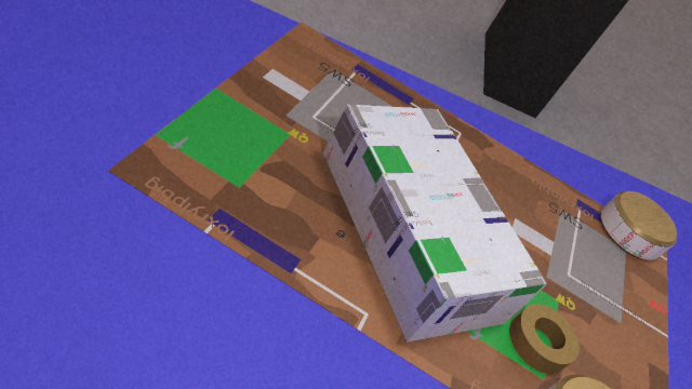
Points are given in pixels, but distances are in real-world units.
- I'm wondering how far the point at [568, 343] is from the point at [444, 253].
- 6 inches
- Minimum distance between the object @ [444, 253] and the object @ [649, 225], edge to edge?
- 9 inches
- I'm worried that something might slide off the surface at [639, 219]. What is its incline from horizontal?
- 0 degrees
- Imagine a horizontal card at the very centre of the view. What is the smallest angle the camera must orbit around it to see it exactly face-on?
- 48 degrees
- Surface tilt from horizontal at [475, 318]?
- 90 degrees
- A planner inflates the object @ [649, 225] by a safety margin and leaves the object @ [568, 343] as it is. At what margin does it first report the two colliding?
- 7 inches
